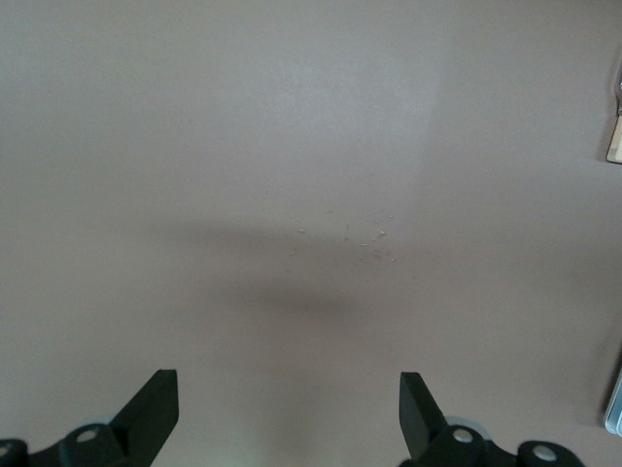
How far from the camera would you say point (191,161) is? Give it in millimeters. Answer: Approx. 509 mm.
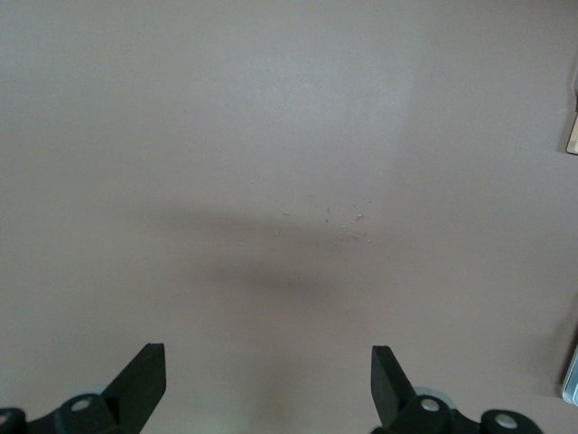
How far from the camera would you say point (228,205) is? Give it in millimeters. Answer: Approx. 534 mm.
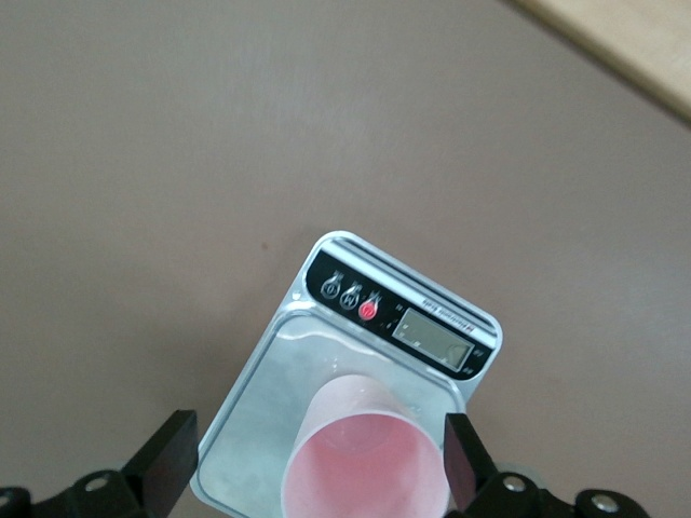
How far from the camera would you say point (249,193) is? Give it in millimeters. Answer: Approx. 289 mm.
